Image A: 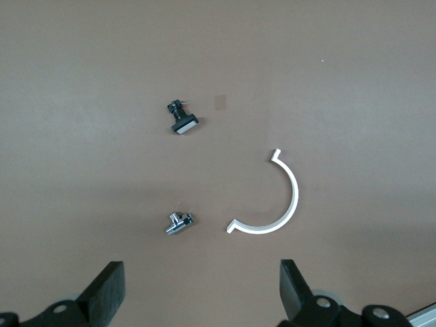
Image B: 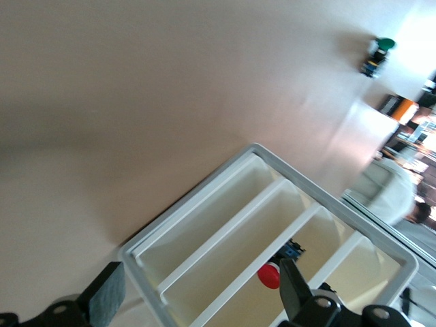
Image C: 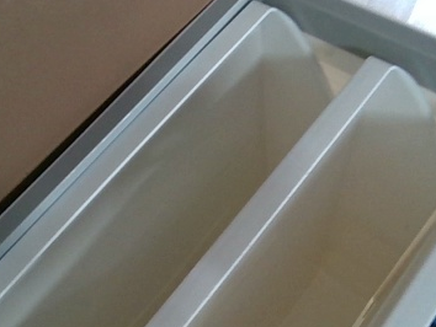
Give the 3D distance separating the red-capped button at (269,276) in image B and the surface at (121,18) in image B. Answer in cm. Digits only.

33.9

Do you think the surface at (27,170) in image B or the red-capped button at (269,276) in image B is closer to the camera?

surface at (27,170) in image B

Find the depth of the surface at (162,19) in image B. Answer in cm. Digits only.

23.2

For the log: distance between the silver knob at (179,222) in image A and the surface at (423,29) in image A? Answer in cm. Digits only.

59.6

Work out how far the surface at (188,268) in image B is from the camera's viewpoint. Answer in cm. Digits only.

35.7

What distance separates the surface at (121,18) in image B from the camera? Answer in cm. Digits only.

21.0

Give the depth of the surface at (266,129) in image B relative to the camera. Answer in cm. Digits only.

46.8

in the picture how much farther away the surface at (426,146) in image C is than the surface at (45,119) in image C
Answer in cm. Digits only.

5.0

